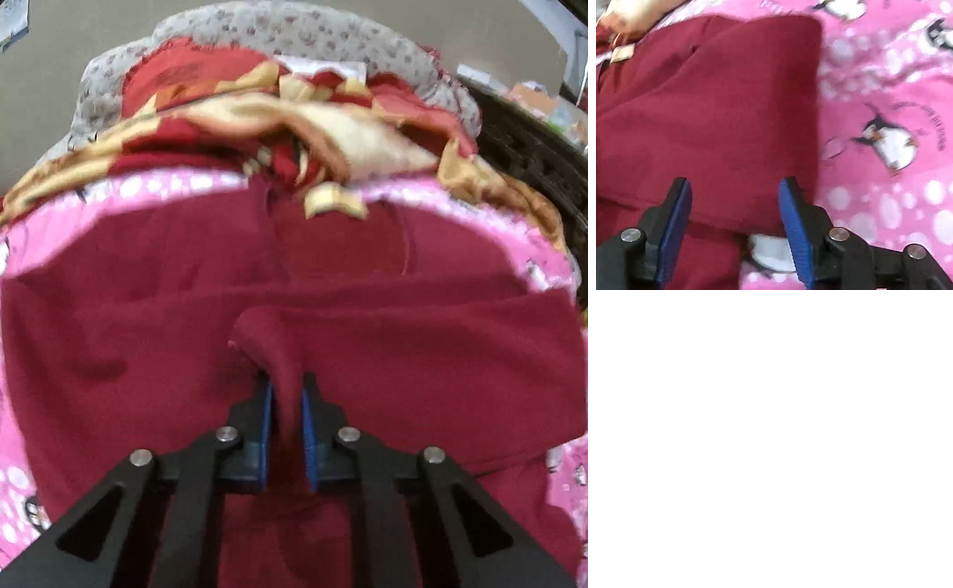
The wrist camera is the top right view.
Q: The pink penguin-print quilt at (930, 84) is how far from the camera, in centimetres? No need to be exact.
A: 17 cm
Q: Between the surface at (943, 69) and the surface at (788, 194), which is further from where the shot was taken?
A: the surface at (943, 69)
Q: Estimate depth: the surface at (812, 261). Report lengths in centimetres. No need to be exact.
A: 7 cm
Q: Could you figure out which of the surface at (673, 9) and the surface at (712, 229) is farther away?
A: the surface at (673, 9)
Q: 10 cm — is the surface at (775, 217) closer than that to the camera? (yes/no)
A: no
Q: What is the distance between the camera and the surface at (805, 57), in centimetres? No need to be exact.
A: 18 cm
